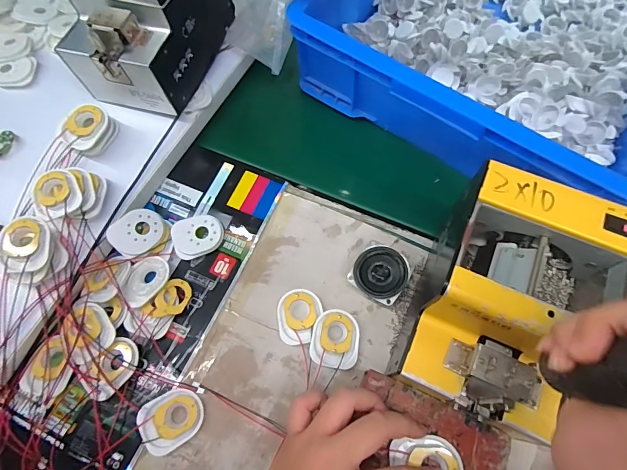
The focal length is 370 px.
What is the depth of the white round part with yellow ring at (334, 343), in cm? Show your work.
Opposite edges: (335, 309), (335, 369)
True size ≈ 6.2 cm
Size in pixels = 369 - 309 = 60 px
Depth = focal length × true size / size in pixels = 370 × 6.2 / 60 = 38.2 cm
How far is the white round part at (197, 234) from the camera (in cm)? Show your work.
Opposite edges: (170, 235), (224, 235)
True size ≈ 6.3 cm
Size in pixels = 224 - 170 = 54 px
Depth = focal length × true size / size in pixels = 370 × 6.3 / 54 = 43.2 cm
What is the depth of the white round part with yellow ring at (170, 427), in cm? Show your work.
Opposite edges: (141, 437), (202, 402)
True size ≈ 6.8 cm
Size in pixels = √((202 - 141)² + (437 - 402)²) = 70 px
Depth = focal length × true size / size in pixels = 370 × 6.8 / 70 = 35.9 cm
